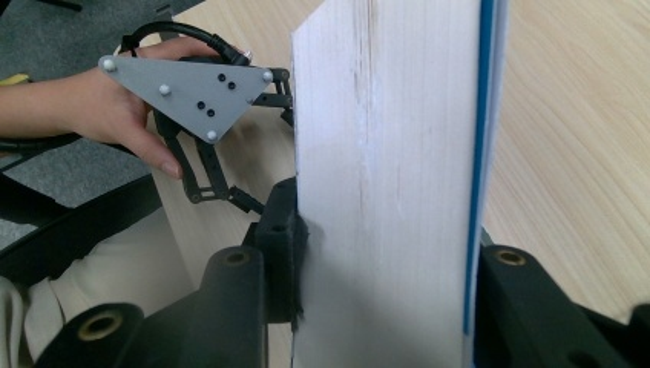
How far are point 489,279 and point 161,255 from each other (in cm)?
40.0

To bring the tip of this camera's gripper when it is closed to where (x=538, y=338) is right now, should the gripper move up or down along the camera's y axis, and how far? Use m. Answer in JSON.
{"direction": "down", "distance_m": 0.017}

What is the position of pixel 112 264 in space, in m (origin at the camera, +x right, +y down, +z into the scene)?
(-0.246, 0.094, 0.384)

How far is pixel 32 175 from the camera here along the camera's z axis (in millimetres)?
1129

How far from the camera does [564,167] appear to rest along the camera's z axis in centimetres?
29.1

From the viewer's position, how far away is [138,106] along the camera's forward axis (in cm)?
24.6

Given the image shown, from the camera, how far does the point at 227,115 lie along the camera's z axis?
0.668ft

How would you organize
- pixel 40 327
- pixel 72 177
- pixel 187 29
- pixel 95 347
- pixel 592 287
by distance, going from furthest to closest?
pixel 72 177 > pixel 40 327 > pixel 592 287 > pixel 187 29 > pixel 95 347

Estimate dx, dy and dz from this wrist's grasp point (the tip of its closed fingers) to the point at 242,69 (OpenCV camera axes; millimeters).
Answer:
(-59, -76, 91)

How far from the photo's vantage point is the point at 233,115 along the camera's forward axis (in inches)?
8.10

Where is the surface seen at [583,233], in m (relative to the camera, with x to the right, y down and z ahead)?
(0.217, 0.042, 0.276)

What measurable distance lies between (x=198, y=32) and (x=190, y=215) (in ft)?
0.57

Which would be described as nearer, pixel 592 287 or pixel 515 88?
pixel 592 287

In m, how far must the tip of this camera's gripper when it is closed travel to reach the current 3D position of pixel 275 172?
0.22

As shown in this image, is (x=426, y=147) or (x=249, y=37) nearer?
(x=426, y=147)

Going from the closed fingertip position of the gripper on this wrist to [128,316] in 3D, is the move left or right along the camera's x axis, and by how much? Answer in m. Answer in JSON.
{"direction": "left", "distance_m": 0.043}

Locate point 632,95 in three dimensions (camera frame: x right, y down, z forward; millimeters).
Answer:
(278, -79, 299)

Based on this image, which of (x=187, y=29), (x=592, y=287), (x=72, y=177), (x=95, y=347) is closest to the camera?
(x=95, y=347)

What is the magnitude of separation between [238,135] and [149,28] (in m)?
0.13

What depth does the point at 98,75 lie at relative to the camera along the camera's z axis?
0.800 feet

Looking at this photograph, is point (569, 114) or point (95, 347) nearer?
point (95, 347)

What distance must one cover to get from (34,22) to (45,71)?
0.23 meters

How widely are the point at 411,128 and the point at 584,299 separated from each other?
29.7 cm

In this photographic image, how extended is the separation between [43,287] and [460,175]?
0.50 m

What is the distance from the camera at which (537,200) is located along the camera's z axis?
0.29 m

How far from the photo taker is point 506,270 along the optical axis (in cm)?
6.6

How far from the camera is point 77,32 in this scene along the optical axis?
4.117 feet
